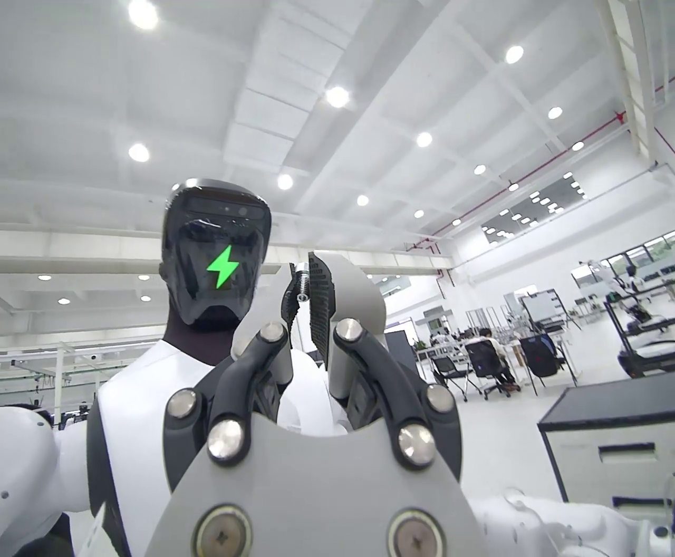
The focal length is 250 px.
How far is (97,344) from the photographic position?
5.052m

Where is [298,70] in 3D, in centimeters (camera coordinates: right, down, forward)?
(-28.2, -245.3, 301.3)

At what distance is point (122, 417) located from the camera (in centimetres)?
25.8

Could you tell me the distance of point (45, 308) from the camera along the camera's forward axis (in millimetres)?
4912

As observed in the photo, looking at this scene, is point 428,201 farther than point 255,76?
Yes

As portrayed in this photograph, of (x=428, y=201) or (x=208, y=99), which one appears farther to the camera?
(x=428, y=201)

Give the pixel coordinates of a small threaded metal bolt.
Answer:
(302, 286)

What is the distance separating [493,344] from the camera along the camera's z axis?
2.999 meters

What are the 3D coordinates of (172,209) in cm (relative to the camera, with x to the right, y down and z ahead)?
(-20.1, -8.1, 33.8)

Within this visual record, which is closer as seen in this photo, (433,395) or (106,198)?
(433,395)

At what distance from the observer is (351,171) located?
4622 mm

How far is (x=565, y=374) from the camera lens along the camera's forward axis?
116.81 inches

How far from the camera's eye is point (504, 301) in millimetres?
5952

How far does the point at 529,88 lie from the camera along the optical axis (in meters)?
3.642

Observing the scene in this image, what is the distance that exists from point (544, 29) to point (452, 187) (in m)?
3.066

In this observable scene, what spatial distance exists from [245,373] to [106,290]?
263.56 inches

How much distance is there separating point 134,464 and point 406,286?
7.258m

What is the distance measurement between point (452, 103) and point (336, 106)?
6.151ft
